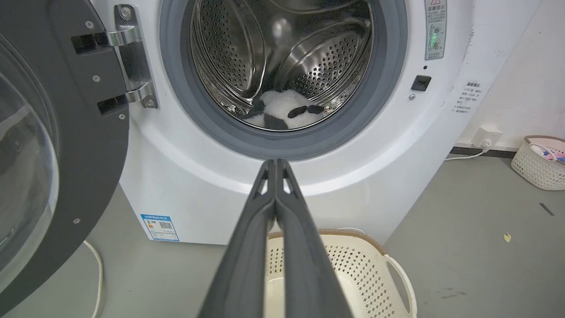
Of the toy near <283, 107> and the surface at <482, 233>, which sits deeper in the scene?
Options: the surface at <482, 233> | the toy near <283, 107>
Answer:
the surface at <482, 233>
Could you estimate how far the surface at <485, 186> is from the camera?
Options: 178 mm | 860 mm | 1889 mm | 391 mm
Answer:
860 mm
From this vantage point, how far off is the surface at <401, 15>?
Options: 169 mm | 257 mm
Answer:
257 mm
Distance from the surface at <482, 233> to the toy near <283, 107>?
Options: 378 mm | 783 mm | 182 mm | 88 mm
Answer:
783 mm
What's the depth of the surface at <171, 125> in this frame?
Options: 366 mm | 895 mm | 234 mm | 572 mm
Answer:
366 mm
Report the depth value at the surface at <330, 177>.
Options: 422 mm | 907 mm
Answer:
422 mm
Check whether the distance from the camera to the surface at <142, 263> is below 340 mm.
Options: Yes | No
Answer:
No
